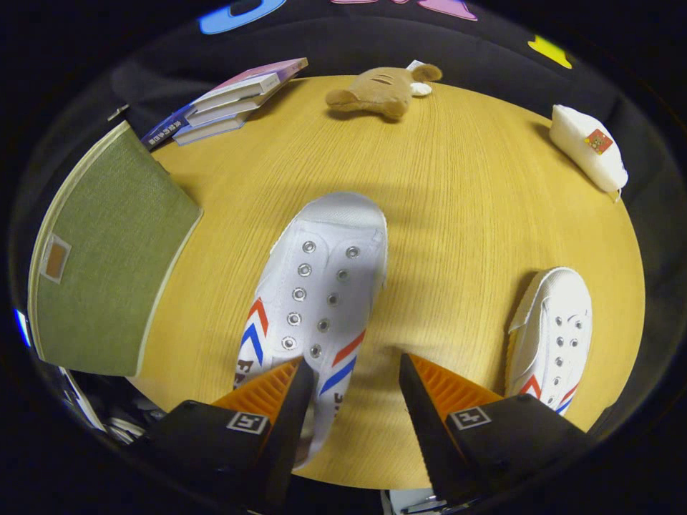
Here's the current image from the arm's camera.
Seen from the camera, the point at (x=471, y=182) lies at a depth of 0.217 meters.
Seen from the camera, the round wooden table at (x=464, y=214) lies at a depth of 0.200 meters.
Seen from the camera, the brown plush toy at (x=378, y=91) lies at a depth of 0.241 meters.
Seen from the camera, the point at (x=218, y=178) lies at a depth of 0.265 meters.
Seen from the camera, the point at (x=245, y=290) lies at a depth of 0.191 meters.
